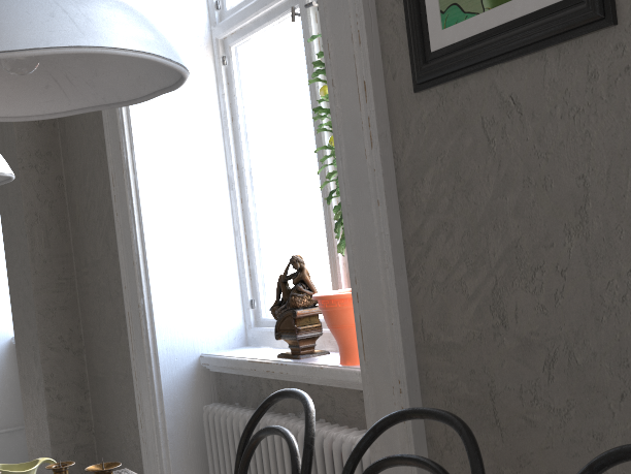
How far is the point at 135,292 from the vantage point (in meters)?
3.39

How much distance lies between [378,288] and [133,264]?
1562 mm

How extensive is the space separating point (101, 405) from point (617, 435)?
2.85 m

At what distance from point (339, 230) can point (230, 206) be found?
961 millimetres

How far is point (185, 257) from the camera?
11.2ft

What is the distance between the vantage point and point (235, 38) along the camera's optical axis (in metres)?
3.43

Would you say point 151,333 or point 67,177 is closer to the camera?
point 151,333

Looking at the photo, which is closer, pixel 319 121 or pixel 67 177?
pixel 319 121

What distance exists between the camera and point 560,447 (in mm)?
1654

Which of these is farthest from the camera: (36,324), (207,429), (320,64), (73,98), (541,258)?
(36,324)

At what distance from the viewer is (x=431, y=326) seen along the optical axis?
194 cm

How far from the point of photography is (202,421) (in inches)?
134

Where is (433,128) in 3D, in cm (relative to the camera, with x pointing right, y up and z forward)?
(24, 22, 188)

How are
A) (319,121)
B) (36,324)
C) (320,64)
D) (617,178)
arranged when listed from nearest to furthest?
1. (617,178)
2. (320,64)
3. (319,121)
4. (36,324)

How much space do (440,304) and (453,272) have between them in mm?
83

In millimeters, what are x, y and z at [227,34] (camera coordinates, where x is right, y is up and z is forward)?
(-333, 761, 3450)

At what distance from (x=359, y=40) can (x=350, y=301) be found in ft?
2.59

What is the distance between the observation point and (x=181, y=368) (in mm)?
3367

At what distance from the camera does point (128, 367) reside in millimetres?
3620

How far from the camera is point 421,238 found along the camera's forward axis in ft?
6.38

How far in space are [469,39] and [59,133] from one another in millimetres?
2776

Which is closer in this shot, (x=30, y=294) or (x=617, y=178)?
(x=617, y=178)

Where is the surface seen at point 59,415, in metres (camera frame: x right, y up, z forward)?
(-1.14, -0.79, 4.02)
